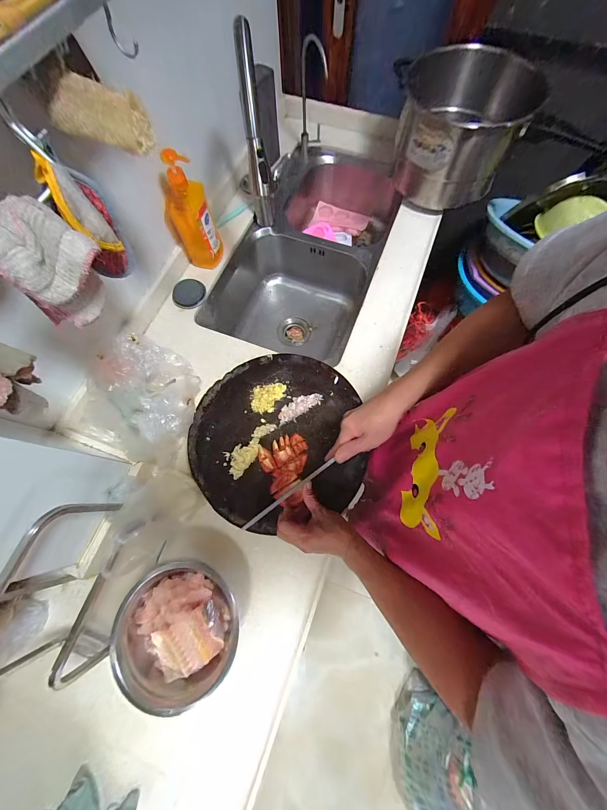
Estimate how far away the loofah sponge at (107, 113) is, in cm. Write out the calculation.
Edge pixels: (49, 102), (154, 138)
True size ~ 13.4 cm
Apparent size = sqrt((154 - 49)**2 + (138 - 102)**2) = 111 px
Focal length ~ 290 px
Depth = focal length * true size / apparent size = 290 * 13.4 / 111 = 35.0 cm
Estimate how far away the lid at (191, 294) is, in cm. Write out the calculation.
Edge pixels: (171, 293), (206, 293)
True size ~ 8.8 cm
Apparent size = 206 - 171 = 35 px
Depth = focal length * true size / apparent size = 290 * 8.8 / 35 = 72.9 cm
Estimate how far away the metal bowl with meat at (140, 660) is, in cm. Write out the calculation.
Edge pixels: (174, 561), (174, 716)
True size ~ 26.5 cm
Apparent size = 716 - 561 = 155 px
Depth = focal length * true size / apparent size = 290 * 26.5 / 155 = 49.6 cm
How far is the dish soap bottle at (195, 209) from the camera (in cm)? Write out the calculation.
Edge pixels: (166, 148), (207, 269)
True size ~ 30.3 cm
Apparent size = sqrt((207 - 166)**2 + (269 - 148)**2) = 128 px
Depth = focal length * true size / apparent size = 290 * 30.3 / 128 = 68.6 cm
